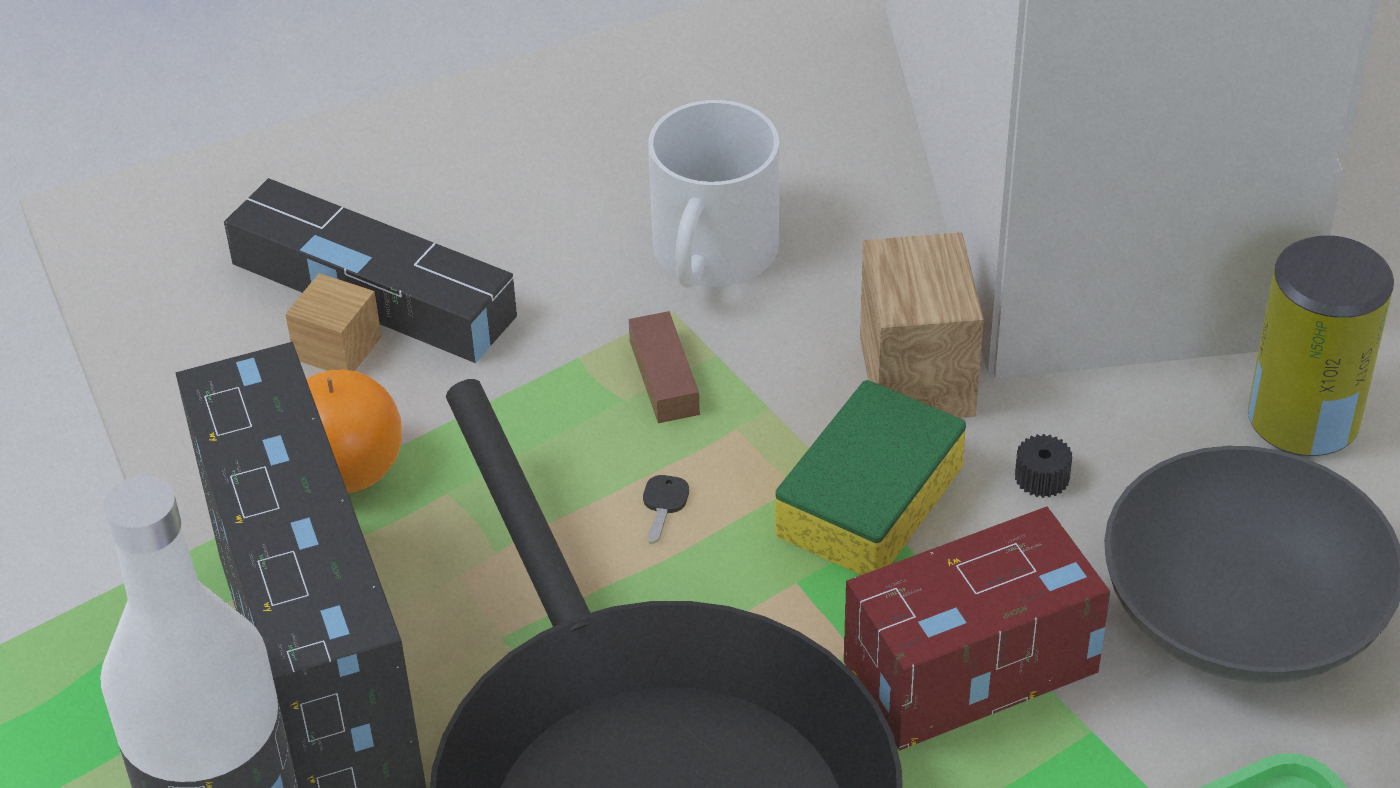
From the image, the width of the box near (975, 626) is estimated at 10 centimetres.
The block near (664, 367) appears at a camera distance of 154 centimetres.
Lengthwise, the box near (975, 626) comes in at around 14 centimetres.
